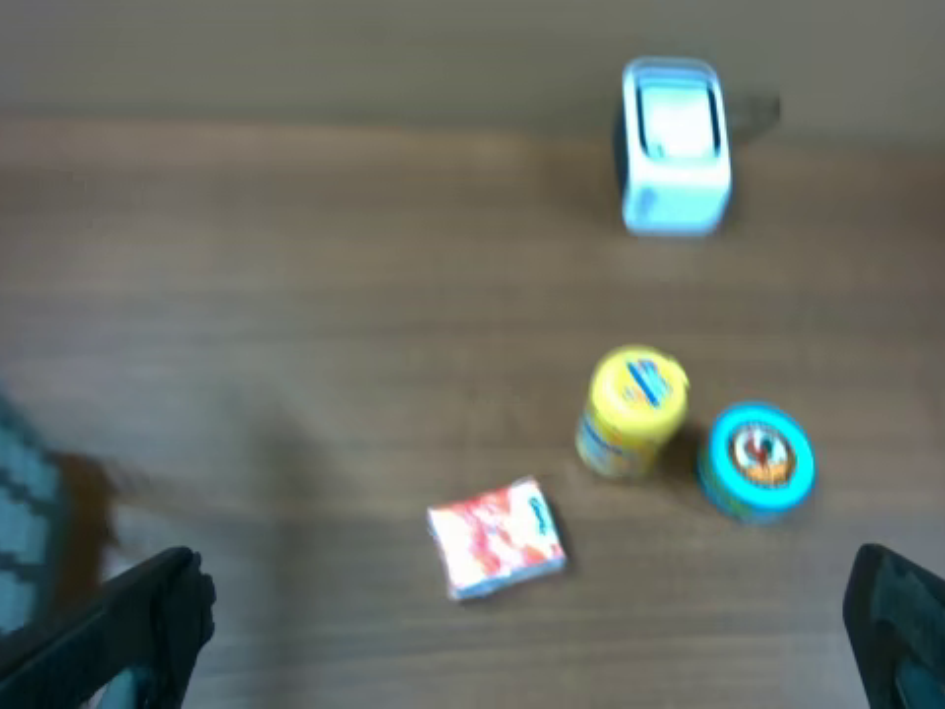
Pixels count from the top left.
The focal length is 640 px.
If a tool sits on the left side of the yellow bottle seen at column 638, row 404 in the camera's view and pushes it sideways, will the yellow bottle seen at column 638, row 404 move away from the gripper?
yes
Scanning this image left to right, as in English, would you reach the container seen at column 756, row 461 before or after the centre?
after
